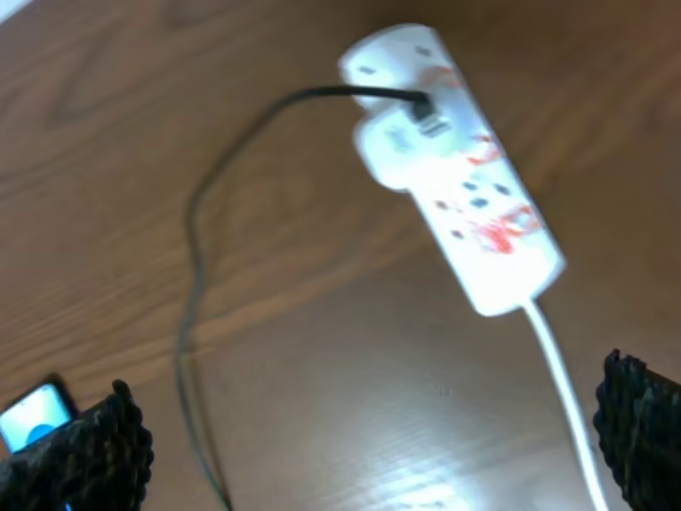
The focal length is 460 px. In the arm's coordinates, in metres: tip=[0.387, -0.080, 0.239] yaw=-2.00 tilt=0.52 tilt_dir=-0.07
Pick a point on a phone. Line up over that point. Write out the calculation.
Phone: at (40, 410)
Going straight down, the gripper lands at: (424, 319)
Offset right in the picture ≈ -0.330 m
Offset up in the picture ≈ -0.087 m
Picture right, in the arm's axes = (cos(yaw), sin(yaw)) = (cos(-2.00), sin(-2.00)) = (-0.416, -0.909)
Picture up, in the arm's axes = (-sin(yaw), cos(yaw)) = (0.909, -0.416)
Move = offset right × picture right + offset up × picture up = -0.330 × (-0.416, -0.909) + (-0.087) × (0.909, -0.416) = (0.058, 0.336) m
New position = tip + move = (0.387, -0.080) + (0.058, 0.336) = (0.445, 0.256) m
Distance to move = √(0.058² + 0.336²) = 0.341 m
Already lined up (within 0.02 m)? 0.341 ≥ 0.02, so no
